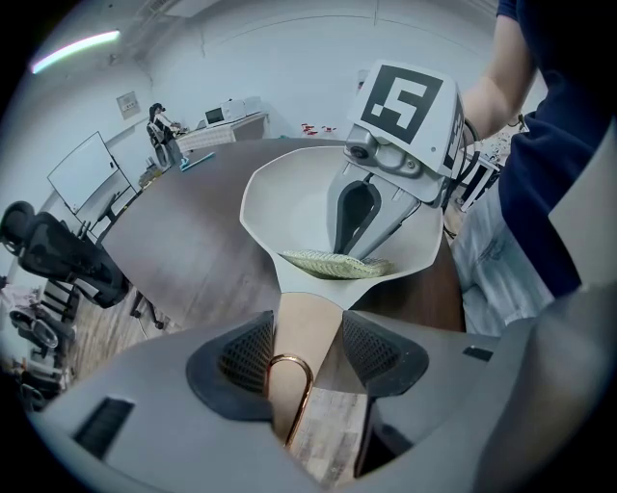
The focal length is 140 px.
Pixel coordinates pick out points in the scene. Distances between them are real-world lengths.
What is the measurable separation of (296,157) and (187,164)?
27.93 inches

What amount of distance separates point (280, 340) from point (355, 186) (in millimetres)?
166

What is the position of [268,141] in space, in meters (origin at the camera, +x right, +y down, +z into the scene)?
(-0.217, -0.534, 0.656)

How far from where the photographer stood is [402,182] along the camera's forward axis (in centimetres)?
10.9

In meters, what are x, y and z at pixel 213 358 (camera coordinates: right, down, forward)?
(-0.034, 0.041, 0.038)

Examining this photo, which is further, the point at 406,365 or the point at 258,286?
the point at 258,286

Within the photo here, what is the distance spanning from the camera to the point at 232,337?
2.07 inches

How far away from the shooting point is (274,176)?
10.89 inches

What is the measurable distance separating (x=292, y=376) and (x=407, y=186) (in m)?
0.166

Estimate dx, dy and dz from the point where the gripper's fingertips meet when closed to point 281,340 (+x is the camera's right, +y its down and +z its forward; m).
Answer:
(-0.033, 0.030, 0.001)

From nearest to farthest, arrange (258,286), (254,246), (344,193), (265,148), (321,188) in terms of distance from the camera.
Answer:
(344,193) < (258,286) < (254,246) < (321,188) < (265,148)

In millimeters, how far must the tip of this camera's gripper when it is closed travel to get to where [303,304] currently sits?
15

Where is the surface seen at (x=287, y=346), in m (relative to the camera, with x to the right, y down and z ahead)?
(-0.019, 0.085, 0.106)

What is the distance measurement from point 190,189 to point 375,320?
63.4cm

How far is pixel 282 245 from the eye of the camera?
0.244 meters

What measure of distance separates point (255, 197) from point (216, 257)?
14.3 cm

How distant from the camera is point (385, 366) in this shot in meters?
0.054

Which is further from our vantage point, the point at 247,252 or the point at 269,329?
the point at 247,252

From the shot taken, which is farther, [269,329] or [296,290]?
[296,290]

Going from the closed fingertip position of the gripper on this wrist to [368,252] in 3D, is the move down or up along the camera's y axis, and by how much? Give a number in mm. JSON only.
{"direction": "up", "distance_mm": 44}

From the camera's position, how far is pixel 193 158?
24.93 inches

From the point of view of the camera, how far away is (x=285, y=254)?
14.7 centimetres

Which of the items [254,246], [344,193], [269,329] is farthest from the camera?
[254,246]

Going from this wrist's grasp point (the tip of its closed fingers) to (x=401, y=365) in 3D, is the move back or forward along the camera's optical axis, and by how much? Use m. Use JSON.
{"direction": "back", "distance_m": 0.067}

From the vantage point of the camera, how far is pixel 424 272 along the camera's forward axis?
23.0 centimetres

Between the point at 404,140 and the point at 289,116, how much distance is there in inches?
106.58

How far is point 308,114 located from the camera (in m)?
1.812
